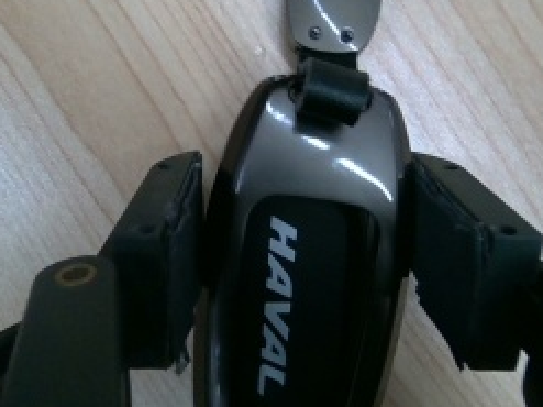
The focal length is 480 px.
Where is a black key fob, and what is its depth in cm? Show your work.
Pixel: (304, 267)
Edges: (203, 247), (407, 264)
Size in pixels = √((407 - 203)² + (264 - 247)²) = 205 px
Real size ≈ 3.6 cm
Distance from the camera = focal length × real size / size in pixels = 480 × 3.6 / 205 = 8.4 cm
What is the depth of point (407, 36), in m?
0.109
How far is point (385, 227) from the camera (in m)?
0.079
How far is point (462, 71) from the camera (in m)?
0.109
